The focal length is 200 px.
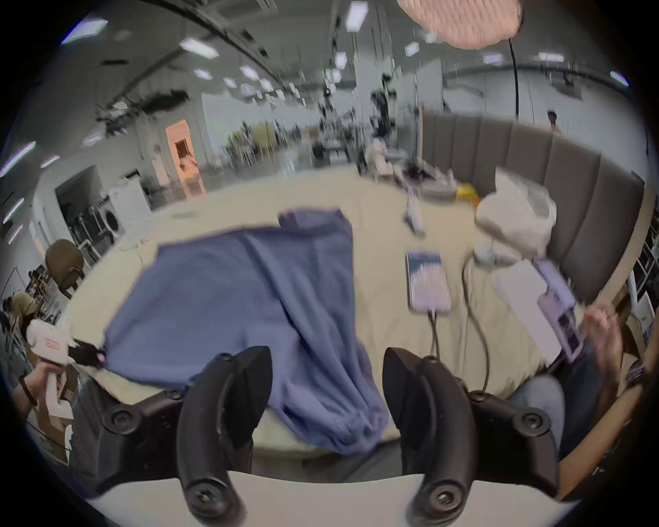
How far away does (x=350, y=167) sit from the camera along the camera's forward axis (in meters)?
1.036

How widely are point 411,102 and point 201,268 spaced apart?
3921mm

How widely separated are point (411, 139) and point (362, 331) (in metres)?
3.928

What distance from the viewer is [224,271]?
390mm

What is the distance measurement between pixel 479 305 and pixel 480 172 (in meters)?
0.598

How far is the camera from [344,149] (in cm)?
348.9

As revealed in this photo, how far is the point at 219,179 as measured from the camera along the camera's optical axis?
13.003ft

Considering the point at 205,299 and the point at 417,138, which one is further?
the point at 417,138

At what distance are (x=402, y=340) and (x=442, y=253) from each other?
0.236 metres

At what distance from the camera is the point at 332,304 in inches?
11.49

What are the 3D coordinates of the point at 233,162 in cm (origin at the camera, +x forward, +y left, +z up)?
(526.1, 310.2, 328.7)

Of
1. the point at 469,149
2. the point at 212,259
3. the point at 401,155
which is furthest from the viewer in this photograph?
the point at 401,155

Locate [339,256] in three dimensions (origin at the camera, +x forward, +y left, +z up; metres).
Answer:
(0.388, -0.020, 0.014)

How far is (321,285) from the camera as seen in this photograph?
1.066 feet

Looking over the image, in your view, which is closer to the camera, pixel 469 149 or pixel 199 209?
pixel 469 149

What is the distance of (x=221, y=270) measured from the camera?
1.297 feet

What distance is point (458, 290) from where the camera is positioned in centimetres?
29.6

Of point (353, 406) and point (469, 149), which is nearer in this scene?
point (353, 406)

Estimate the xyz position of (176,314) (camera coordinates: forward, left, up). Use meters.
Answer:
(0.302, 0.305, -0.101)

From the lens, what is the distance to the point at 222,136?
5221 millimetres

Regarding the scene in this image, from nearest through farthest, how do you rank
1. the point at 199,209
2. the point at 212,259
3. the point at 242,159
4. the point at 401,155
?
the point at 212,259 < the point at 199,209 < the point at 401,155 < the point at 242,159

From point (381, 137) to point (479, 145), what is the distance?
7.118 ft

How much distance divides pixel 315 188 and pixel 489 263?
0.660 meters
